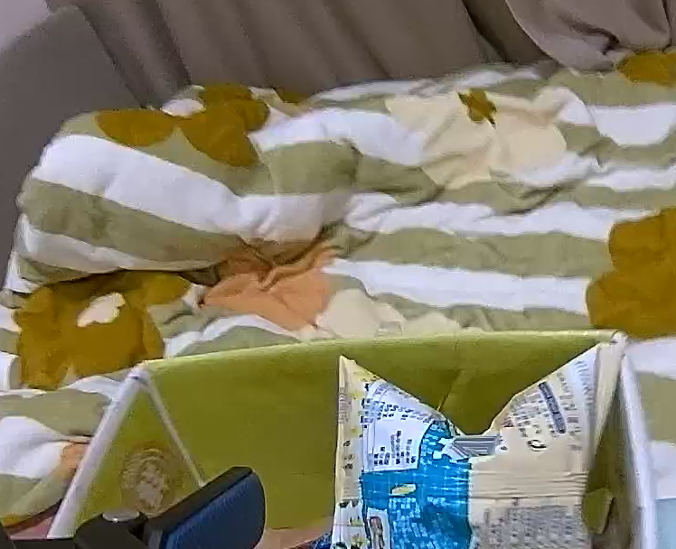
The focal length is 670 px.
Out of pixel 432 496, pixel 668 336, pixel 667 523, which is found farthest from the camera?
pixel 668 336

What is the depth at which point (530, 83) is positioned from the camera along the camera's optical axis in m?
0.993

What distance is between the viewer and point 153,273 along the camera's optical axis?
0.915 metres

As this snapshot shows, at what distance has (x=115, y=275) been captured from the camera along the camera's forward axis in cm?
92.7

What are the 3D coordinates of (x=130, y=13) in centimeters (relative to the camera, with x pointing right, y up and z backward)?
(-48.0, 57.4, -137.3)

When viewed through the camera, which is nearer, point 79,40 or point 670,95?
point 670,95

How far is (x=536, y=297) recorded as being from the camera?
0.725 metres

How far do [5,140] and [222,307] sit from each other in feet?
2.048

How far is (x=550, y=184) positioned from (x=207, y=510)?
81.9 centimetres

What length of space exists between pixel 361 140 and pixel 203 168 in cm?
21.5

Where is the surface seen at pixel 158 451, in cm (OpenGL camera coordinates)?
(-10.0, -9.3, -34.9)

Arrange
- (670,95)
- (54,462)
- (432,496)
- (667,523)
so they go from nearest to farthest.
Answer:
(432,496) < (667,523) < (54,462) < (670,95)

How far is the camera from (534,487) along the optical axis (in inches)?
8.19

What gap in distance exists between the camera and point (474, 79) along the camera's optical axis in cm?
118.8

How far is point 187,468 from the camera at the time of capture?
0.366 m

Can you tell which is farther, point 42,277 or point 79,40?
point 79,40

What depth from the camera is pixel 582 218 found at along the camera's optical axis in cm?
79.2

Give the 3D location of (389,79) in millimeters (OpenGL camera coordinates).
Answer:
(100, 424, -1417)

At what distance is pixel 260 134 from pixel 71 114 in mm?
615

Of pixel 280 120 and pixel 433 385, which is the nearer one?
pixel 433 385

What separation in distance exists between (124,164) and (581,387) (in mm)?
719

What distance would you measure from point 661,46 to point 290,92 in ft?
2.568

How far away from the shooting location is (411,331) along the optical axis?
755 millimetres
